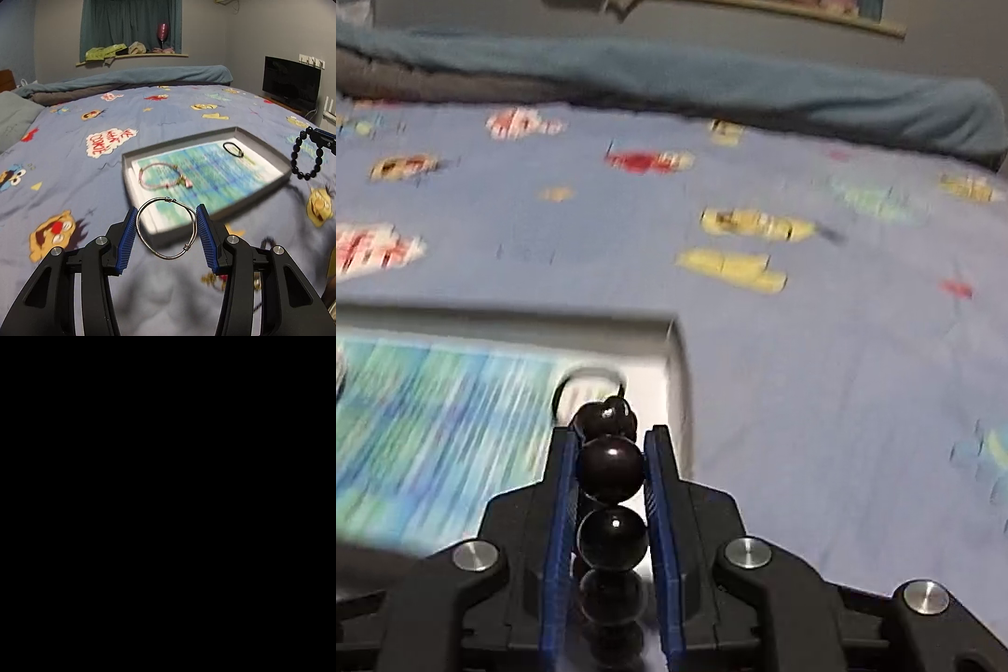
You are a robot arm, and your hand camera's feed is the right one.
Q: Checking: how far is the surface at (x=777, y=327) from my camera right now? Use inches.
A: Its depth is about 16.5 in.
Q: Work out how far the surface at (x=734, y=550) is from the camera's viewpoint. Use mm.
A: It's about 79 mm away.
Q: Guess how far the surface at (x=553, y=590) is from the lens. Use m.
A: I'd estimate 0.072 m.
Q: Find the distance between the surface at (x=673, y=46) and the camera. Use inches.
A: Roughly 45.9 in.
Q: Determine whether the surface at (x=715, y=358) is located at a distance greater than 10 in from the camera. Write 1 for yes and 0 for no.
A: 1
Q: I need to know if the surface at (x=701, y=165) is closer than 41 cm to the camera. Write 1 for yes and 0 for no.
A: 0
